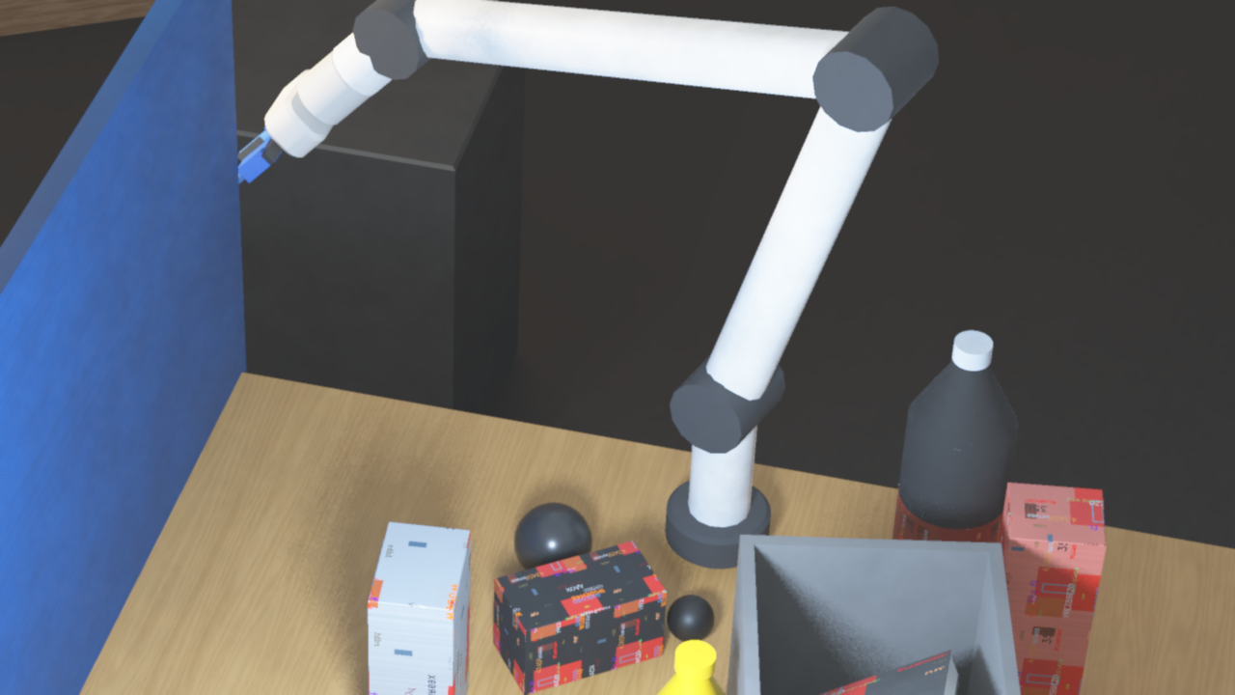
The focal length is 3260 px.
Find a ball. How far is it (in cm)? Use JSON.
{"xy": [690, 618], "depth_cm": 268.5}
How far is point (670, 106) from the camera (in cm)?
485.1
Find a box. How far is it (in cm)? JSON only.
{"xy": [421, 612], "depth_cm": 248.8}
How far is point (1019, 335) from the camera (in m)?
4.457
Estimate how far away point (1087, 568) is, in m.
2.522
